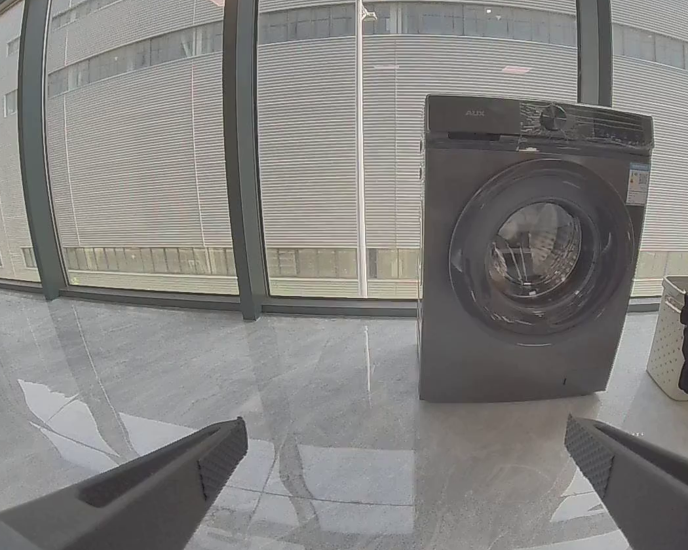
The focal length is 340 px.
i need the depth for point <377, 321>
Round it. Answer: 58 inches
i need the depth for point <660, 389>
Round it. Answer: 31 inches
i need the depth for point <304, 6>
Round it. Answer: 48 inches
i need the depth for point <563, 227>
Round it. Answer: 29 inches
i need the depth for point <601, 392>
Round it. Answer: 34 inches
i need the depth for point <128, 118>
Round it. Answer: 59 inches
